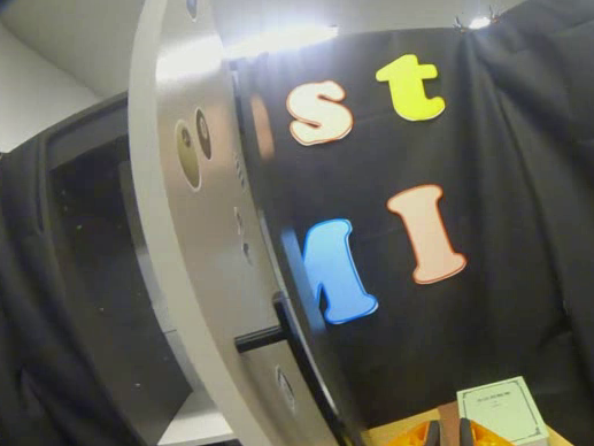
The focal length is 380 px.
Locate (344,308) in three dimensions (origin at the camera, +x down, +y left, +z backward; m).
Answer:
(0.203, -0.095, -0.749)

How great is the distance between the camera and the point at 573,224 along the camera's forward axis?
0.61 metres

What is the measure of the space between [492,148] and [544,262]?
333 mm

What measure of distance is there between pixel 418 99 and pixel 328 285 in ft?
1.77

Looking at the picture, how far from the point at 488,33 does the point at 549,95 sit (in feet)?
0.95

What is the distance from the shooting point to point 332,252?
30.30 inches

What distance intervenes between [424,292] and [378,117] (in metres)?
0.47

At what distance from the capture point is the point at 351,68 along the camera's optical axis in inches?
32.56

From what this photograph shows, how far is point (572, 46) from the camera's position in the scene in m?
0.53

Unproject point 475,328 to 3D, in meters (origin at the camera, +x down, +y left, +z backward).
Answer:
(0.279, -0.405, -0.742)

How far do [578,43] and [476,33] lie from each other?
319 millimetres

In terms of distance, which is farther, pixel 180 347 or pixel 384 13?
pixel 384 13

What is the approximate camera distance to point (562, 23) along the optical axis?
53.7cm

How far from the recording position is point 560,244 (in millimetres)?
635

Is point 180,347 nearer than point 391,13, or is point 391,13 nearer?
point 180,347

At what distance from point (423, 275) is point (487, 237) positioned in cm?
18.4

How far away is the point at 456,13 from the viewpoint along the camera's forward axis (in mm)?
890

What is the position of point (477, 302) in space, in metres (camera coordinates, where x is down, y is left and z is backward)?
(0.210, -0.413, -0.753)

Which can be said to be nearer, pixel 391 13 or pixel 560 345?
pixel 560 345

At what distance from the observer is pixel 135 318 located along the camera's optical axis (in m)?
0.52

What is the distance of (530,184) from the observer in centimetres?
70.4
